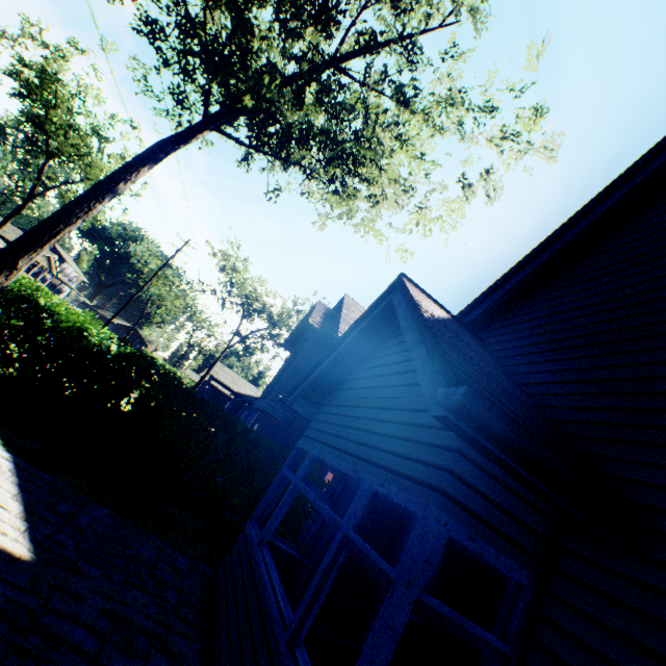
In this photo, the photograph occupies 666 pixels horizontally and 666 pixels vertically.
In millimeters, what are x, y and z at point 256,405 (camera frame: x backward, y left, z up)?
(-15492, 3558, -3365)

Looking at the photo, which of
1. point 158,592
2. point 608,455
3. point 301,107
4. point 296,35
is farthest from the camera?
point 301,107

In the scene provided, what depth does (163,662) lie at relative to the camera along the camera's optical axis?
3.36 m

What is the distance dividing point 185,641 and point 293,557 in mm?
2134

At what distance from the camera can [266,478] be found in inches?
338

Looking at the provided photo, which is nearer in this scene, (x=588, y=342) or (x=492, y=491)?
(x=492, y=491)

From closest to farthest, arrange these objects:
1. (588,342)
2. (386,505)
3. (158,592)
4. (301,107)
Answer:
(588,342), (158,592), (386,505), (301,107)

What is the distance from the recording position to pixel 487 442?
201 centimetres

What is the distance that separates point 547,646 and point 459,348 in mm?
2212

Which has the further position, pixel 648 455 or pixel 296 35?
pixel 296 35

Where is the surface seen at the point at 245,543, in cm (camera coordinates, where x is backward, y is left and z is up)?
(-517, 137, -327)

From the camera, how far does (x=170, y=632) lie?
12.5 feet

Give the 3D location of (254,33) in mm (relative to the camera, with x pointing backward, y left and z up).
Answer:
(-7637, 1802, 6861)

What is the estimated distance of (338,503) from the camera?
608cm

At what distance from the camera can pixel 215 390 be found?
68.3 meters

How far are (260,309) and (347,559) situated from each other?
3377 cm

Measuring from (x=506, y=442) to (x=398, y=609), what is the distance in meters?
1.36

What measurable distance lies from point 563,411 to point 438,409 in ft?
6.84

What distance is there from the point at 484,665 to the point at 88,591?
26.0 ft

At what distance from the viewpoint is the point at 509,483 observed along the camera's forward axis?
2689mm

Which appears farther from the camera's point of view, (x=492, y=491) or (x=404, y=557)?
(x=492, y=491)

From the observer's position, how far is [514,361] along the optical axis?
14.7ft

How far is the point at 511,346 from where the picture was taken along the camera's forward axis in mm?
4746
